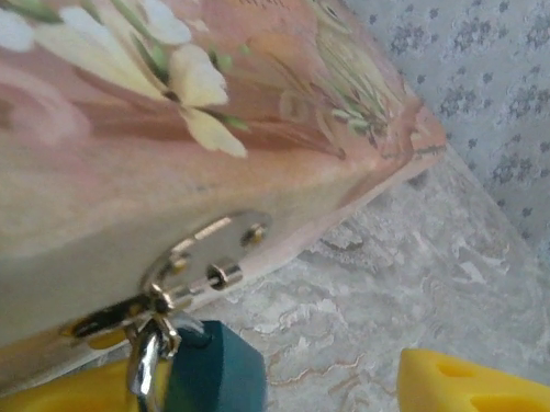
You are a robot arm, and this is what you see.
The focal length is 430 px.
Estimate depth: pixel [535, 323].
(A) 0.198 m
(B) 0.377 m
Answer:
(B) 0.377 m
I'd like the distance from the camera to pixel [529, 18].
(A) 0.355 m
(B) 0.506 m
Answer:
(B) 0.506 m
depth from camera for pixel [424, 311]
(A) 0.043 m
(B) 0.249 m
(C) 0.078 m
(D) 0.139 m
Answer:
(B) 0.249 m
